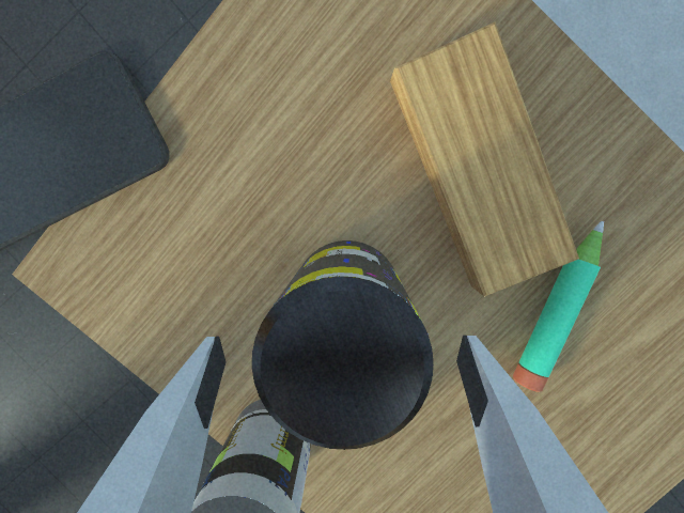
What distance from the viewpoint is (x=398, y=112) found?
0.249 m

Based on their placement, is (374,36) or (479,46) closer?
(479,46)

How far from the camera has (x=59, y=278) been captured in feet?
0.889

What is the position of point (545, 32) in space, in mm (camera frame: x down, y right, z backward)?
(-130, 118, -240)

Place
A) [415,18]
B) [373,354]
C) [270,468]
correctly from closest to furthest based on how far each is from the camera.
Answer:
[373,354]
[270,468]
[415,18]

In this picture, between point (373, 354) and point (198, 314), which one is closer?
point (373, 354)

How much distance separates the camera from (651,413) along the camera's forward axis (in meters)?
0.273

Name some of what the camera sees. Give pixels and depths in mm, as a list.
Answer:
- marker [560,313]: 247 mm
- block [484,160]: 223 mm
- phone [73,144]: 249 mm
- can [343,351]: 145 mm

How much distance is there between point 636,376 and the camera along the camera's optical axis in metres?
0.270

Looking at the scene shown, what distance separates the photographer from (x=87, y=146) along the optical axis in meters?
0.249

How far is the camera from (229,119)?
25.2cm

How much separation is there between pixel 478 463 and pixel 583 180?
0.648 feet

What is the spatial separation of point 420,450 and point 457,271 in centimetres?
12.5

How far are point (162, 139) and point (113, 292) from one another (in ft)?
0.344

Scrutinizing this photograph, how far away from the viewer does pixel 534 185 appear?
0.225m

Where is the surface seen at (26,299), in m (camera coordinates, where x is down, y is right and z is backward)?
(0.029, -0.209, -0.274)

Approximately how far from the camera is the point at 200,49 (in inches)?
9.72

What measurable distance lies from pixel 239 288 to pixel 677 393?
0.964 feet
